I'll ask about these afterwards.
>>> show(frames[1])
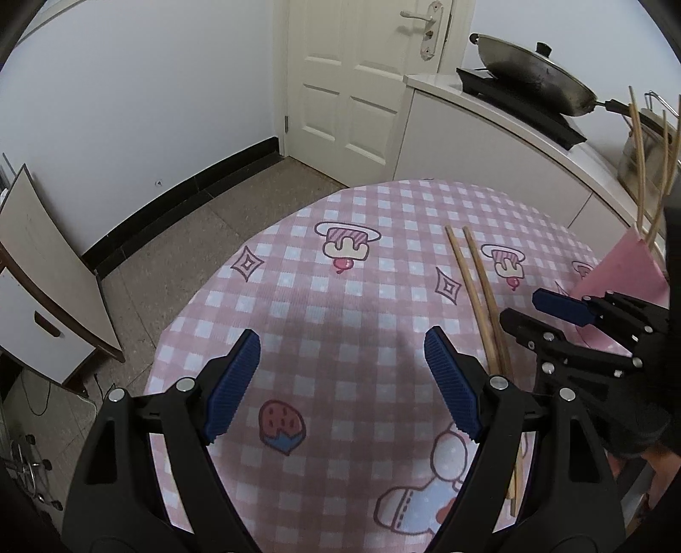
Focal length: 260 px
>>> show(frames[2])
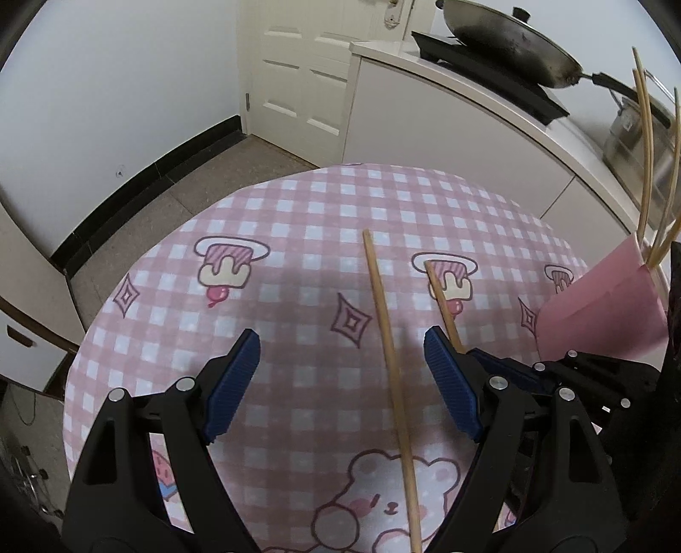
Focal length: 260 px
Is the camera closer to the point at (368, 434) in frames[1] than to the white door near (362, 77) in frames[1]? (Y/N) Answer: Y
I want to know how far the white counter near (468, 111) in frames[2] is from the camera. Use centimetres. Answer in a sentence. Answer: It's about 30.2 centimeters away.
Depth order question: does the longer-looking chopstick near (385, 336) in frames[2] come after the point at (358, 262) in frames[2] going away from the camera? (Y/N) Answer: N
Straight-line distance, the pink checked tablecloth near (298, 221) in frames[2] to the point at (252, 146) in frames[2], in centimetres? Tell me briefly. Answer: Roughly 142.4 centimeters.
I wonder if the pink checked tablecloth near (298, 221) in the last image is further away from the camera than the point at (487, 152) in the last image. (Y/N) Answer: N
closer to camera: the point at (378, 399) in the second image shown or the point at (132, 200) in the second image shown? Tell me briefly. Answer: Closer: the point at (378, 399) in the second image shown
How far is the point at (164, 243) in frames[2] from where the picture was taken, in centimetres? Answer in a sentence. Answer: Its depth is about 16.1 centimeters.
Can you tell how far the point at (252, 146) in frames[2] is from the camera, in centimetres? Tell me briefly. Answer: Looks like 135.9 centimeters.
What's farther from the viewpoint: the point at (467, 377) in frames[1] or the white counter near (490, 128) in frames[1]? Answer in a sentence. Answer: The white counter near (490, 128) in frames[1] is further away.
